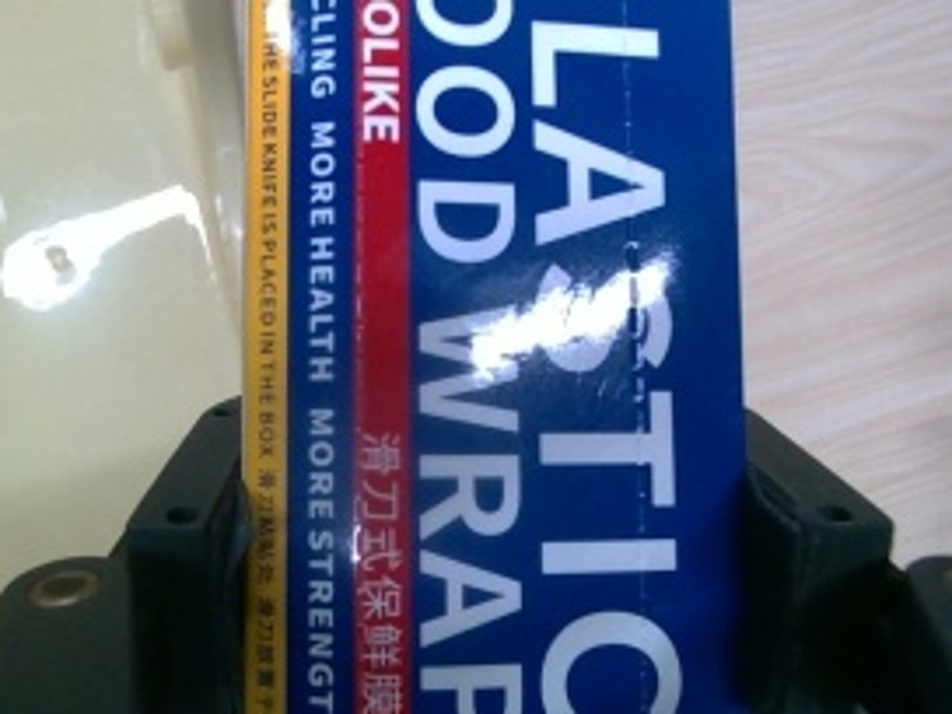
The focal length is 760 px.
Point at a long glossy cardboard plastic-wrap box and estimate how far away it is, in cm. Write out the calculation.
Pixel: (495, 449)
Endpoints: (246, 399), (740, 399)
Span in pixels = 740 − 246 = 494 px
Real span ≈ 5.4 cm
Depth = focal length × real span / span in pixels = 760 × 5.4 / 494 = 8.3 cm
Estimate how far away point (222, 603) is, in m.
0.073
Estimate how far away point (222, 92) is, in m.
0.327
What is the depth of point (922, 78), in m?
0.389
